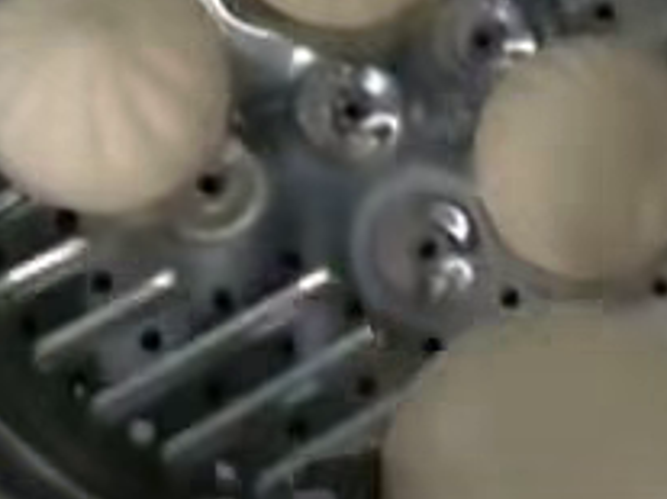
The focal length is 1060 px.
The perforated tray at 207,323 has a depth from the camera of 34.4 centimeters.
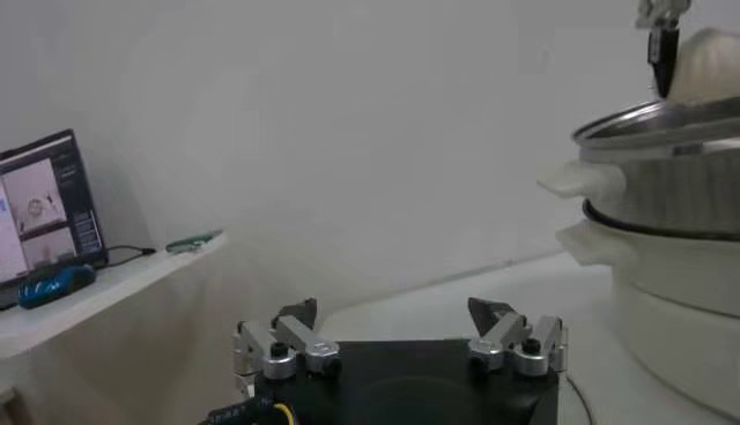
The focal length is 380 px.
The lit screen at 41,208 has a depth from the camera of 70.4 centimeters.
